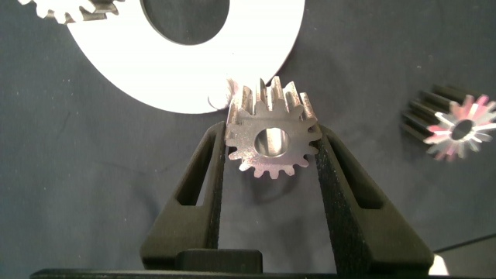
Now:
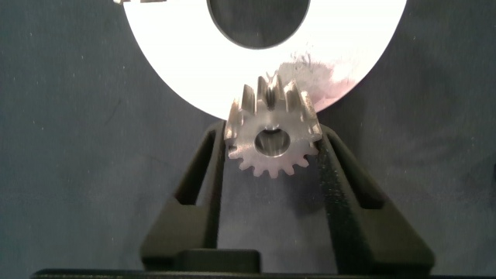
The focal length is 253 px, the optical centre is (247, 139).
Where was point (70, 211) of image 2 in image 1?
[28, 235]
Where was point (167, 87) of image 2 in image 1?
[115, 94]
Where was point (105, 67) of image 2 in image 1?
[49, 82]
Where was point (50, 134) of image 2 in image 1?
out of view
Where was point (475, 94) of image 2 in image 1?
[371, 69]
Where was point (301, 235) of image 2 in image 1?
[261, 216]
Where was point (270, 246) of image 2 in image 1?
[235, 232]
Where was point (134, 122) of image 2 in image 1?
[86, 131]
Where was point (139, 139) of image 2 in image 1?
[94, 147]
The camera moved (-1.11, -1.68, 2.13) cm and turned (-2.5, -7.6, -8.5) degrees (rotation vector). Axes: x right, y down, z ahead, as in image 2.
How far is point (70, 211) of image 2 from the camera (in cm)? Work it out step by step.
Match in image 1: (28, 235)
Lens distortion: small
With the camera's turn undone = (28, 235) rotated by (2.5, 7.6, 8.5) degrees = (74, 187)
Disparity in y = 187 − 211 = -24 px
Pixels from centre = 187 − 139 = 48 px
Depth = (focal length × move down − pixels from centre × move ahead) / disparity = (253 × (-1.68) − 48 × 2.13) / (-24) = (-425.04 − 102.24) / (-24) = -527.28 / (-24) = 22.0 cm
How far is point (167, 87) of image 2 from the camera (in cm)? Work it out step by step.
Match in image 1: (115, 94)
Lens distortion: small
With the camera's turn undone = (115, 94) rotated by (2.5, 7.6, 8.5) degrees = (162, 70)
Disparity in y = 70 − 87 = -17 px
Pixels from centre = 70 − 139 = -69 px
Depth = (focal length × move down − pixels from centre × move ahead) / disparity = (253 × (-1.68) − (-69) × 2.13) / (-17) = (-425.04 − (-146.97)) / (-17) = -278.07 / (-17) = 16.4 cm
